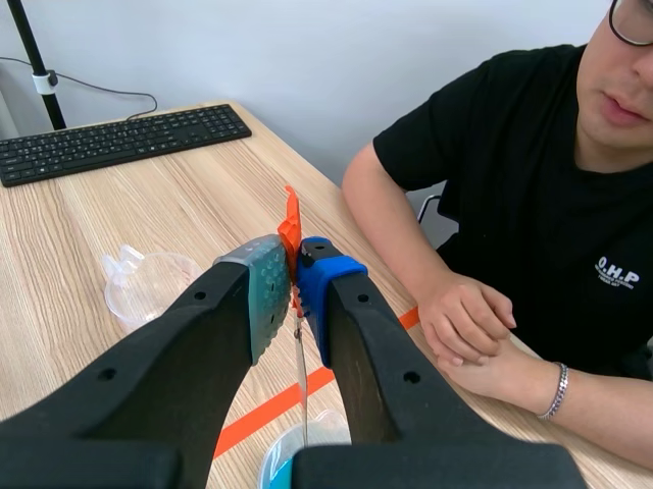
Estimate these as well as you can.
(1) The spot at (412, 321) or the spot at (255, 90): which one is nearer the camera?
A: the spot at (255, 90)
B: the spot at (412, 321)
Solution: B
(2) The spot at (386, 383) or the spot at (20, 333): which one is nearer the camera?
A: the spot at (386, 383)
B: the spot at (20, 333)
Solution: A
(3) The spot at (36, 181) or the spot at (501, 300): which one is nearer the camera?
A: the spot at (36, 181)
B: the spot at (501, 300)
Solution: B
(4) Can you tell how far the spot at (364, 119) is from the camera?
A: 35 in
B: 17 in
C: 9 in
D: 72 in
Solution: A
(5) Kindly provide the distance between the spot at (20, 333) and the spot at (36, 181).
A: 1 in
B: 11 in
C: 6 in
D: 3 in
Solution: B
